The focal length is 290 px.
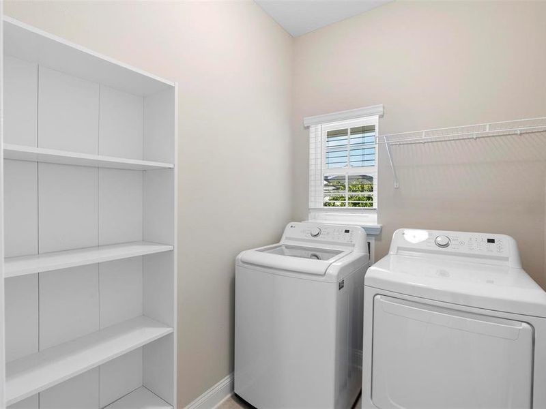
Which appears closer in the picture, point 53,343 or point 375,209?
point 53,343

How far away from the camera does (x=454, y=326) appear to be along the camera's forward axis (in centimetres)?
114

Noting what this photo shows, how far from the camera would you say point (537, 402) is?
3.30ft

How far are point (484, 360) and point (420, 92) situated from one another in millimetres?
1631

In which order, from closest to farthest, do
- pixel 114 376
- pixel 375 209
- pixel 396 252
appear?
1. pixel 114 376
2. pixel 396 252
3. pixel 375 209

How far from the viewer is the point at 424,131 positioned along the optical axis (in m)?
1.75

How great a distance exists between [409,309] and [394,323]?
3.9 inches

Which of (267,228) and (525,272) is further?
(267,228)

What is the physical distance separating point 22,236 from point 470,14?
2601 millimetres

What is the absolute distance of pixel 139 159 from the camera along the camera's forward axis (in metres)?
1.41

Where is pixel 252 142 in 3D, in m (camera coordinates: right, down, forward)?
(-0.14, -0.45, 2.08)

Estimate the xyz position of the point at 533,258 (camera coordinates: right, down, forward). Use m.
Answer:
(1.51, 0.31, 1.59)

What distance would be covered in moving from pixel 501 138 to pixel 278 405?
2.05 m

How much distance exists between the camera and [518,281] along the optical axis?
3.95 feet

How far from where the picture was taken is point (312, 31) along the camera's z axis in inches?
95.4

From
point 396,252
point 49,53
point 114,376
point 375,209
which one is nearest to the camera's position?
point 49,53

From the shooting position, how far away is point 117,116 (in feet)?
4.36

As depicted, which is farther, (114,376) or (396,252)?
(396,252)

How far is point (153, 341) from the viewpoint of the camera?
1.36 metres

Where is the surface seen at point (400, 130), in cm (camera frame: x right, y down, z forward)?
(91, -53, 200)

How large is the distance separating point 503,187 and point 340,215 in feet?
3.53

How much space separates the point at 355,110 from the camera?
217cm

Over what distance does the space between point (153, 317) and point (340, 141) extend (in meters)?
1.83
